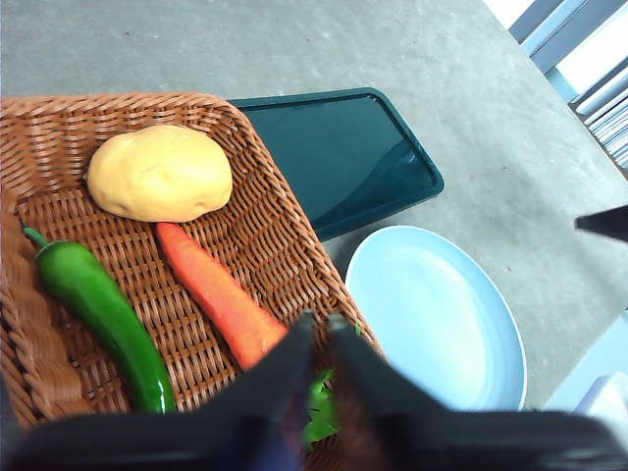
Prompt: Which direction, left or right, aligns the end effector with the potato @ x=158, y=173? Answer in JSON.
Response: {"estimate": "left"}

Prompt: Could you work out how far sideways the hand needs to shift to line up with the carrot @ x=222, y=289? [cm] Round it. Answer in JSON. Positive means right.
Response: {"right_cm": -6}

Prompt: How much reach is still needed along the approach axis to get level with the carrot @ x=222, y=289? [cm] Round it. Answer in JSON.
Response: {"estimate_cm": 14}

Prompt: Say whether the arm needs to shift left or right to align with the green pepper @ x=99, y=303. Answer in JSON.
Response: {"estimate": "left"}

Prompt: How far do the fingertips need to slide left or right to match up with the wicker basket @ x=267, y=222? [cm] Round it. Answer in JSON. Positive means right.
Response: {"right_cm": -4}

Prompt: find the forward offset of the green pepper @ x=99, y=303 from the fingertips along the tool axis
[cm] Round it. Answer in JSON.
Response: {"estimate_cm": 11}

